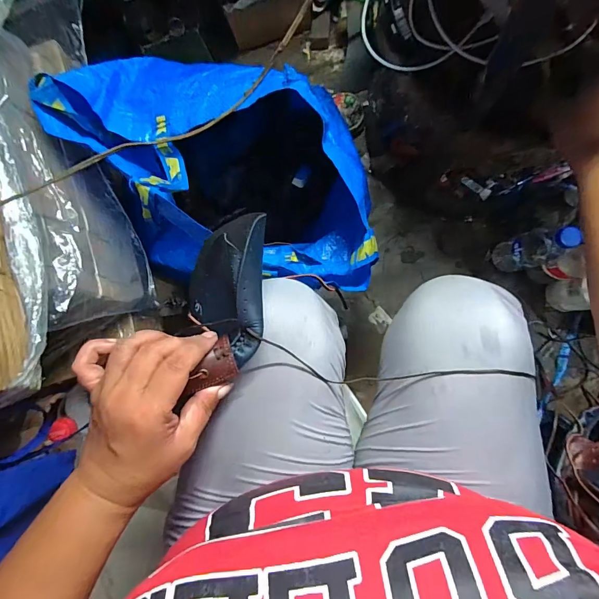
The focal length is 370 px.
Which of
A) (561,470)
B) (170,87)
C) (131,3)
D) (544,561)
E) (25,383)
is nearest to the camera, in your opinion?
(544,561)

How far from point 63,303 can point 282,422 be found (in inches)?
10.96

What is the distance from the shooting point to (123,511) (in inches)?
10.57

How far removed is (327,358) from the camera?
1.168ft

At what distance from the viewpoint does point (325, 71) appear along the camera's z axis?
802 mm

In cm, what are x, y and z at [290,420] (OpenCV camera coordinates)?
(-0.8, 10.7, 32.7)

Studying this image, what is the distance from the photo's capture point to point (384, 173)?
750 millimetres

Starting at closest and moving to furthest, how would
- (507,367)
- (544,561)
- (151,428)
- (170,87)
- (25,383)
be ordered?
1. (544,561)
2. (151,428)
3. (507,367)
4. (25,383)
5. (170,87)

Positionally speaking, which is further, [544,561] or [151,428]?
[151,428]

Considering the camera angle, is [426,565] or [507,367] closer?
[426,565]

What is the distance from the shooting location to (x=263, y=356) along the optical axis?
1.021ft

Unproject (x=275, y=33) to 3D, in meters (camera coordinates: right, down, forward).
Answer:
(-0.049, -0.543, 0.757)

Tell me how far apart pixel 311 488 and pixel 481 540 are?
0.130m

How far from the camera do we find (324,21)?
30.51 inches

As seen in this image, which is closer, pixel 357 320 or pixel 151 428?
pixel 151 428

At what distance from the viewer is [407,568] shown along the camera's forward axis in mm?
172

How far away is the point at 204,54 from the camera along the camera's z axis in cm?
74.2

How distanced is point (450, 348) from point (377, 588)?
21.9 centimetres

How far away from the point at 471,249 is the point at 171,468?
0.692 metres

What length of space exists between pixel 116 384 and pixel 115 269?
32.4 centimetres

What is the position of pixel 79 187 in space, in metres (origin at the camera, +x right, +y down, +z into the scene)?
(-0.309, -0.157, 0.521)

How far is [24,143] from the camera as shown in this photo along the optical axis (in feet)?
1.375

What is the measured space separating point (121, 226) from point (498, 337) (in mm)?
530
